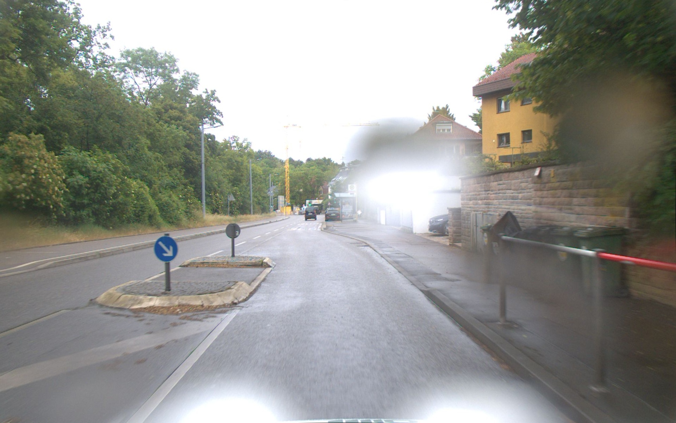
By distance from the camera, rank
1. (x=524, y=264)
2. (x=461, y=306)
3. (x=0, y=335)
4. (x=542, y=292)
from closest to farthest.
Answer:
(x=0, y=335) → (x=461, y=306) → (x=542, y=292) → (x=524, y=264)

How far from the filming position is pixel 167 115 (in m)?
60.1

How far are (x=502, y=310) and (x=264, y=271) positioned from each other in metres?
6.94

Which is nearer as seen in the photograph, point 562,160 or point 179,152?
point 562,160

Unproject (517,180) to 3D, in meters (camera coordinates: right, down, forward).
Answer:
(4.41, -0.67, 14.41)

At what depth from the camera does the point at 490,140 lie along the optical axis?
4457 centimetres

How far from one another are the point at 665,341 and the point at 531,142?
121 ft

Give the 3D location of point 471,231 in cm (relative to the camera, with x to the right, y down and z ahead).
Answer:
(421, 73, 1864)

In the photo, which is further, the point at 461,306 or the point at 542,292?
the point at 542,292

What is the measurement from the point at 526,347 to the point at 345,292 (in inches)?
201

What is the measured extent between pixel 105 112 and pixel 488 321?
3792 centimetres

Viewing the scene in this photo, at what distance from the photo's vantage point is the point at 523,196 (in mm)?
13984

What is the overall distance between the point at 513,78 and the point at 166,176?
135 ft

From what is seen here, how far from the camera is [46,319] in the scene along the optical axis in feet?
25.4

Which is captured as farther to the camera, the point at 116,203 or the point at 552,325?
the point at 116,203

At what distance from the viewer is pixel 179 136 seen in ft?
175

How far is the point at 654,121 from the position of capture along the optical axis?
8003 millimetres

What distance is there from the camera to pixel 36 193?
76.2ft

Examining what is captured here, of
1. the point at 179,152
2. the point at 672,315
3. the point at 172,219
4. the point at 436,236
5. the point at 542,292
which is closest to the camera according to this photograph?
the point at 672,315

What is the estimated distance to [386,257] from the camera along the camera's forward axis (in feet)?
57.8

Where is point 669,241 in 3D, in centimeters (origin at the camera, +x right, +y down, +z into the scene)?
(479, 47, 837)

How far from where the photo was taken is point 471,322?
24.2 feet

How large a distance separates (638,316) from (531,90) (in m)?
5.57
